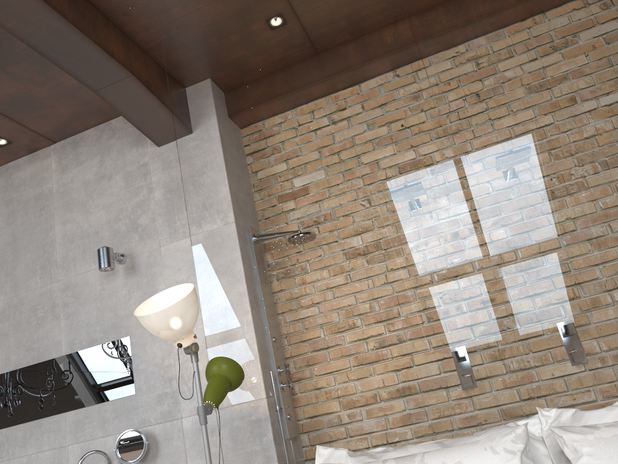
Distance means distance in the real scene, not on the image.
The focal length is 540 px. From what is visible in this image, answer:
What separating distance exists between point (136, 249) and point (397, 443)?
7.49 ft

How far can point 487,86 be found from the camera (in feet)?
8.25

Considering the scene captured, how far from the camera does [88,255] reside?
3.84m

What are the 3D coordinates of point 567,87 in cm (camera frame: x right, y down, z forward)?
(115, -64, 239)

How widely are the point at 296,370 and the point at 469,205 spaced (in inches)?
43.1

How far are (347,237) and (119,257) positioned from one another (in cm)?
186

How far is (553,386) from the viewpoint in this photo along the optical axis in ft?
6.95

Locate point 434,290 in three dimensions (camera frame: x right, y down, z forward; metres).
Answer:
(0.55, 0.26, 2.36)

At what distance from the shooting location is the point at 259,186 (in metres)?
2.79

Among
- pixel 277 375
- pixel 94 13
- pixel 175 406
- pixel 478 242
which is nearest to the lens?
pixel 478 242

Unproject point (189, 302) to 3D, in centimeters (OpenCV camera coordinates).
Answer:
(-47, 28, 213)

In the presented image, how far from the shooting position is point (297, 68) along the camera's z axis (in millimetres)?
2891

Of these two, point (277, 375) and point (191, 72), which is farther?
point (191, 72)

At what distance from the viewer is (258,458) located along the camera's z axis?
243 cm

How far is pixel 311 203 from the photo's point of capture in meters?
2.66

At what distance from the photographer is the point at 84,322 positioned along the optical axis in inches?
146

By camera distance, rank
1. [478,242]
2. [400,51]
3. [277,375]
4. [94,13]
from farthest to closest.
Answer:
[94,13] → [400,51] → [277,375] → [478,242]

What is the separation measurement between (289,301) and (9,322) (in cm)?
253

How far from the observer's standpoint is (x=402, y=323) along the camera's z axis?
7.78 ft

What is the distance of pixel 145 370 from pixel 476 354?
85.5 inches

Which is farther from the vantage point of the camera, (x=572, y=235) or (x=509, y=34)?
(x=509, y=34)

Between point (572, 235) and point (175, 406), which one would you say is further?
point (175, 406)

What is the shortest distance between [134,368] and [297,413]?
1.52m
